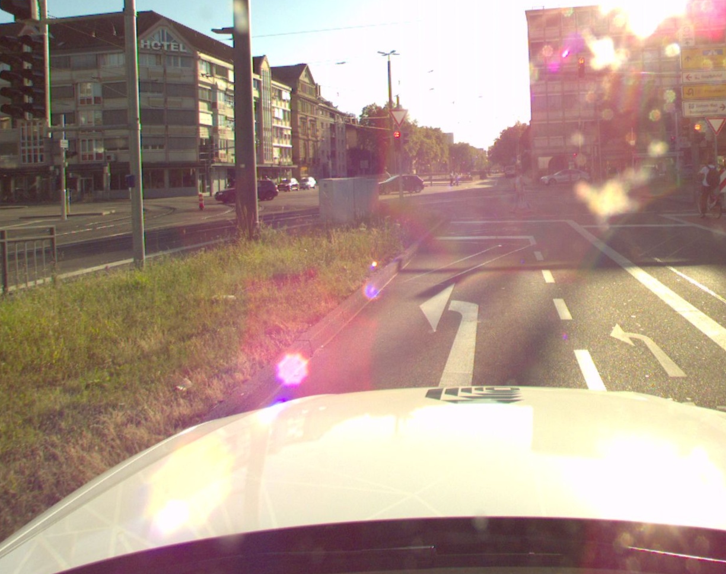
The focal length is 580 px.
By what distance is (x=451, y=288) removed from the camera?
7.61 metres

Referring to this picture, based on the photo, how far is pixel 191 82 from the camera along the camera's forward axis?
66.6m

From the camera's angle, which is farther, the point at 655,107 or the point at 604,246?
the point at 655,107

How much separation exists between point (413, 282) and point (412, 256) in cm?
240

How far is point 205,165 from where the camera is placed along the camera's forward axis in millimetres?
66693

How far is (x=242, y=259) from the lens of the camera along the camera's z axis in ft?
32.2

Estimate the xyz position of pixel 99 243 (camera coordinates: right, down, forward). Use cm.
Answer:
(-648, -122, 1604)

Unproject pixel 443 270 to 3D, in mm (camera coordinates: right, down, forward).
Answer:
(1290, -237, 9001)

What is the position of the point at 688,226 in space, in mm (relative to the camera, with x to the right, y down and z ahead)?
(8369, -1398, 13631)

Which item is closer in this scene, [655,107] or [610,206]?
[610,206]

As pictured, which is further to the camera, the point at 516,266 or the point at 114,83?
the point at 114,83

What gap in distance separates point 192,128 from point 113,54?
426 inches

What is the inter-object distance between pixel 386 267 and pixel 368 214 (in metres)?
6.10

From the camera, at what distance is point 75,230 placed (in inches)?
859

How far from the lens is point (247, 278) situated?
8.38 meters

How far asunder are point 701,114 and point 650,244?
43.8 feet

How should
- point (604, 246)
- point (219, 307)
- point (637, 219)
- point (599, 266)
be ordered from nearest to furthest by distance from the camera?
point (219, 307) → point (599, 266) → point (604, 246) → point (637, 219)

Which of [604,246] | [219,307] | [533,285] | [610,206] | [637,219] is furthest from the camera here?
[610,206]

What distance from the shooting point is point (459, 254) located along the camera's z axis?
1065 cm

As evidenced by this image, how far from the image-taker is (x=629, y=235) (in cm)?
1212

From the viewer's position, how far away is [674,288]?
687 cm

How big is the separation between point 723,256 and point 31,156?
74.5m

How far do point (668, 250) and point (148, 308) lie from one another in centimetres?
843
